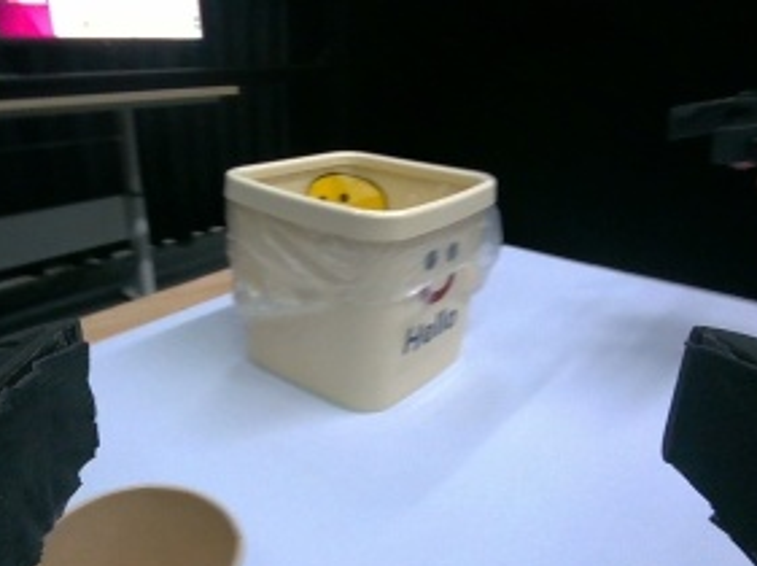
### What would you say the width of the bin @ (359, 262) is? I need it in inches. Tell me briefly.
The breadth of the bin @ (359, 262) is about 7.6 inches.

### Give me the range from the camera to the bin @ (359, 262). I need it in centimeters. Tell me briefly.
The depth of the bin @ (359, 262) is 36.6 centimeters.

